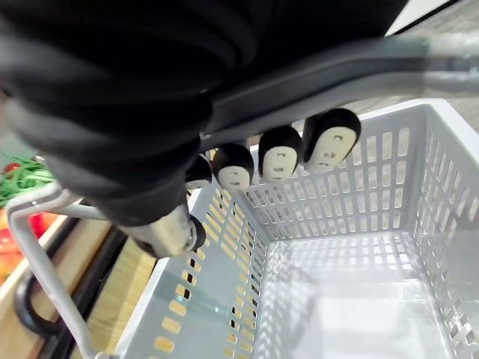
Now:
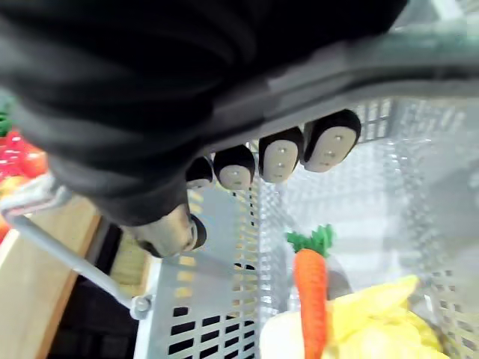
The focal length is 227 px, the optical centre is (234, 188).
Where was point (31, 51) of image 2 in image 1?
on the gripper
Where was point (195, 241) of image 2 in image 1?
on the gripper
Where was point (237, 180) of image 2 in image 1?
moved
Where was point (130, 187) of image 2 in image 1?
on the gripper
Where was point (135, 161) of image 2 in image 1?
on the gripper
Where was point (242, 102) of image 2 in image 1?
moved
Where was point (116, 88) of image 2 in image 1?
on the gripper
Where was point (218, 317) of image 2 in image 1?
out of view
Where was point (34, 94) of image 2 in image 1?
on the gripper
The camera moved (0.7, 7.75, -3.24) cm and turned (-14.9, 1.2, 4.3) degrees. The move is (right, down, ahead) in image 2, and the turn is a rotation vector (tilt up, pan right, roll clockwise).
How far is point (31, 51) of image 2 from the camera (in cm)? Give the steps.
Match in image 1: it moves with the camera, so can't triangulate
Depth by eye ≈ 3.8 cm
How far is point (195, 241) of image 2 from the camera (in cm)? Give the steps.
Match in image 1: it moves with the camera, so can't triangulate
Depth by eye ≈ 12.0 cm
